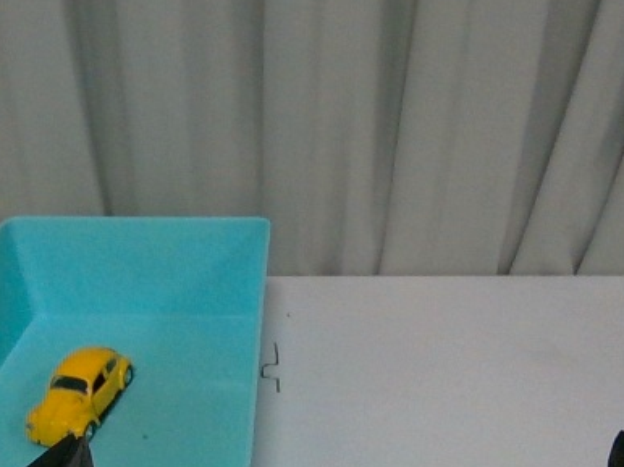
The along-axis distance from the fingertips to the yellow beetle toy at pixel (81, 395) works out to 28.2 cm.
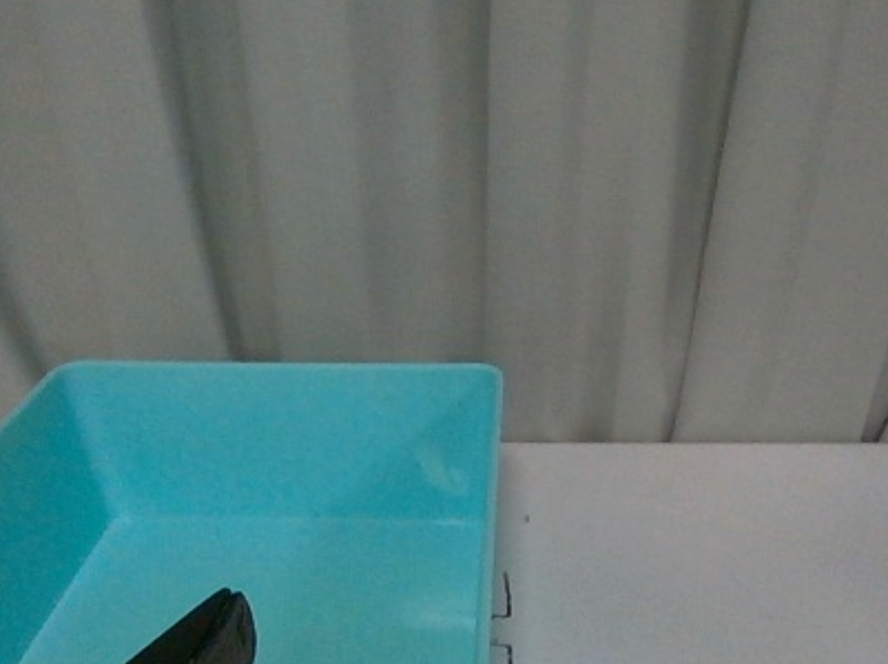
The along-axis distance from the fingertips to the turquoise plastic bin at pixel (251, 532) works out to 32.8 cm.
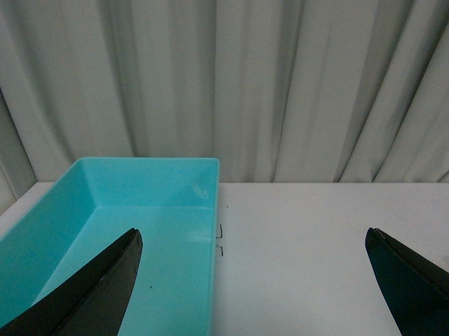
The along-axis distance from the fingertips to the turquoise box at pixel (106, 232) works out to 27.3 cm.
